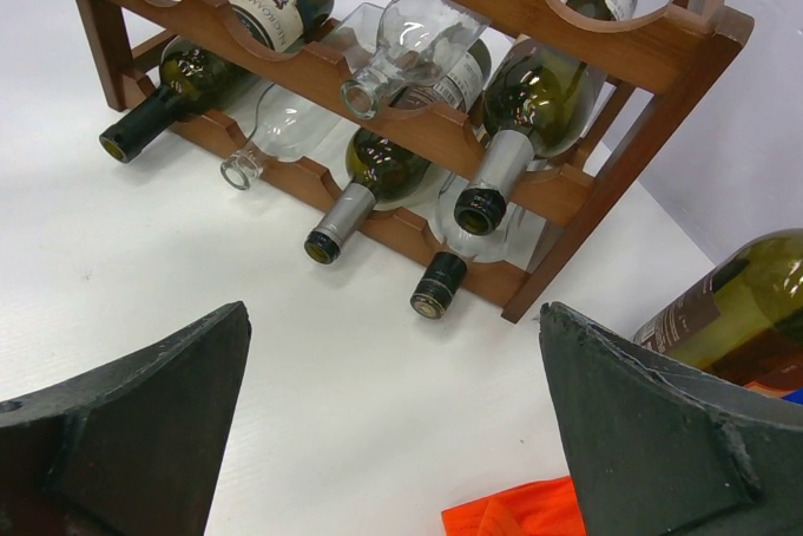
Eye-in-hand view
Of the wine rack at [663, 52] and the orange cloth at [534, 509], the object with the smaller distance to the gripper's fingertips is the wine rack.
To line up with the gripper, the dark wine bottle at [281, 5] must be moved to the right in this image.
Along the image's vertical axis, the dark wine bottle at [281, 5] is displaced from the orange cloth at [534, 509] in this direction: up.
